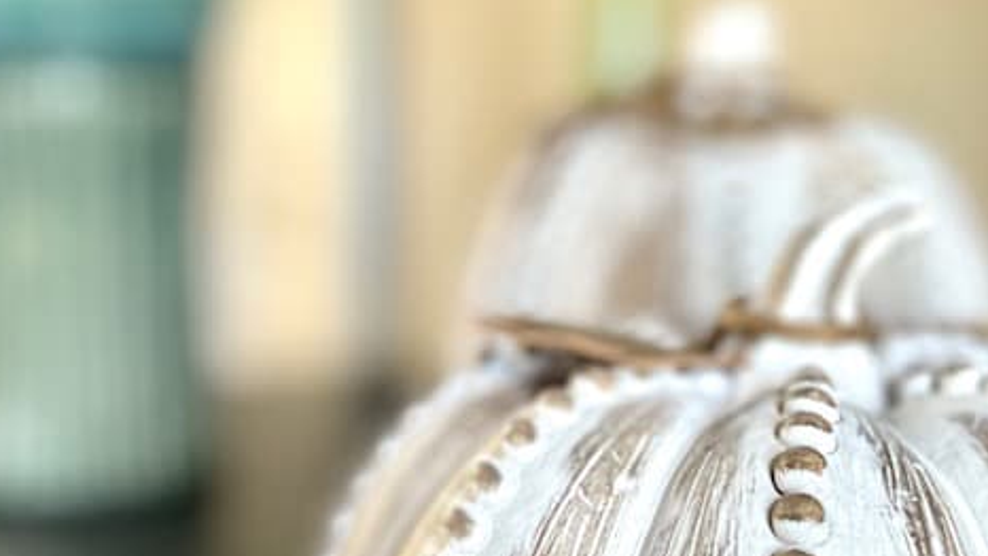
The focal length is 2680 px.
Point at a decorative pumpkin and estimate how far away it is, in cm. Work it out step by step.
Location: (713, 200)
Endpoints: (488, 213), (963, 192)
Apparent size = sqrt((963 - 488)^2 + (213 - 192)^2) = 475 px
Real size: about 13.5 cm
Distance from the camera = focal length * real size / apparent size = 2680 * 13.5 / 475 = 76.2 cm
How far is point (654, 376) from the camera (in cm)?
60.9
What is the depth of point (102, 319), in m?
1.133
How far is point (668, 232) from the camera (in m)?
0.750
